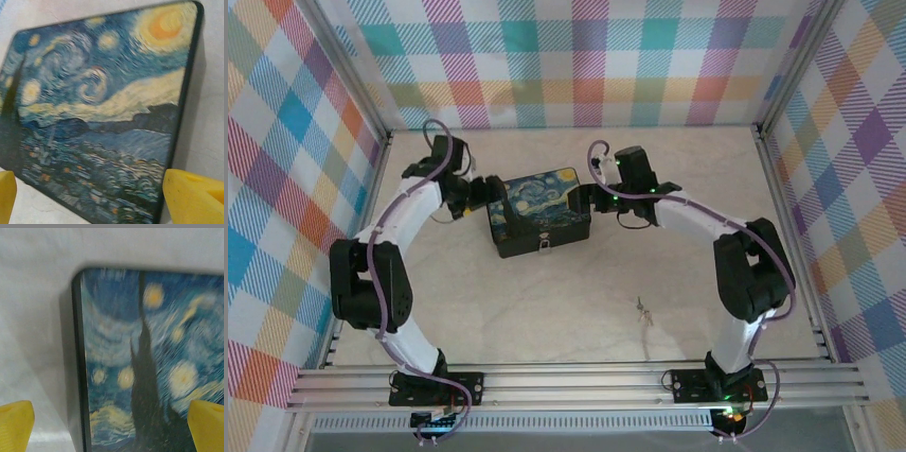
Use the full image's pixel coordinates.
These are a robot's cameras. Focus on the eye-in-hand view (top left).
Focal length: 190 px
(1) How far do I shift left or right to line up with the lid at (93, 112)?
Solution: Right 0.4 cm.
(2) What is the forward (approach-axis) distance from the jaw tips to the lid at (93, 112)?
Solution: About 7.4 cm.
